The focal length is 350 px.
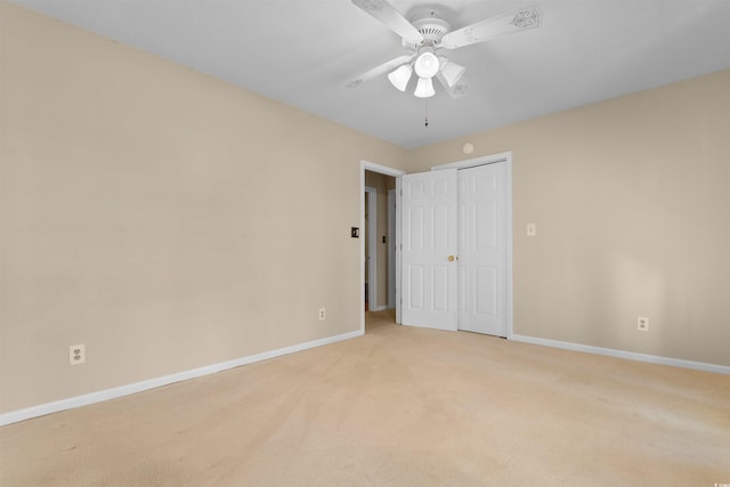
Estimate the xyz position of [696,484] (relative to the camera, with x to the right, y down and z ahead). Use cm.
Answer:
(141, 103, 151)

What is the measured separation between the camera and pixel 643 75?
297 centimetres

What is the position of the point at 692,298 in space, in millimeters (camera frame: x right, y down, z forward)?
(2773, 463, 3000)

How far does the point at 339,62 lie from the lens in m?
2.77

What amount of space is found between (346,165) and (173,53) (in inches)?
79.8

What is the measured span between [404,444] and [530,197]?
3.12 m

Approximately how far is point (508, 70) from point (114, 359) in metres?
3.65

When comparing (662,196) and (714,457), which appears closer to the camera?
(714,457)

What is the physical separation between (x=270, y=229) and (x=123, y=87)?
5.08ft

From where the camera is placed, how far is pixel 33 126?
2.19m

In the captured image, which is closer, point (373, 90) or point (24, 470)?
point (24, 470)

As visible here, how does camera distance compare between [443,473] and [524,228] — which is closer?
[443,473]

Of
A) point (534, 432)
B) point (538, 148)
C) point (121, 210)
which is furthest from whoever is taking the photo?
point (538, 148)

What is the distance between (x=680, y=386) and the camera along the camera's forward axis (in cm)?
262

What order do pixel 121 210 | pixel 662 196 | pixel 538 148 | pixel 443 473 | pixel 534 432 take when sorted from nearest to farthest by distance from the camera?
pixel 443 473 < pixel 534 432 < pixel 121 210 < pixel 662 196 < pixel 538 148

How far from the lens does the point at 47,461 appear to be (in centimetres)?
170

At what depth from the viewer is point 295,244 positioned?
3.62 metres

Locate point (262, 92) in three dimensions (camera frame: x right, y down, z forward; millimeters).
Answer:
(-953, -1406, 3312)

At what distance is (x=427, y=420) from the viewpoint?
6.85 feet

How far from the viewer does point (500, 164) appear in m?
4.23

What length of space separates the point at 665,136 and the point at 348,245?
10.5 ft

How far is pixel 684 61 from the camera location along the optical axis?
8.97 feet

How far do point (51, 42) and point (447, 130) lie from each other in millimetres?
3642
